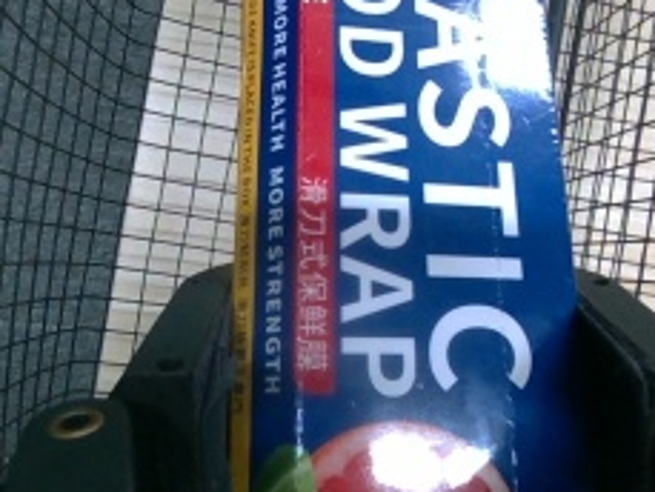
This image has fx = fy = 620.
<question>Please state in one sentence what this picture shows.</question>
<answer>The picture shows a blue box of plastic food wrap positioned between the two dark jaws of a gripper, with black wire mesh around it.</answer>
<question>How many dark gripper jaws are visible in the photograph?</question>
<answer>Two gripper jaws.</answer>
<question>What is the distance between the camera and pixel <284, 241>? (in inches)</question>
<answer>3.3</answer>
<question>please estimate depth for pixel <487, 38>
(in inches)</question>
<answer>3.8</answer>
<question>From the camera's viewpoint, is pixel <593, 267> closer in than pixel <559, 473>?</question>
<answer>No.</answer>
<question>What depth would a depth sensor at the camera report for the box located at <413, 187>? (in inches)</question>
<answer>3.5</answer>
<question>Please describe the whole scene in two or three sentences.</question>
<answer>A blue box with large white lettering, a red strip bearing Chinese characters and a yellow edge lies between two dark gripper jaws. Part of a printed red fruit and a green leaf appear near the bottom of the box, and bright light reflects off its glossy surface. Black wire mesh is visible on both sides, with a pale surface behind it and a grey-blue area at the left.</answer>
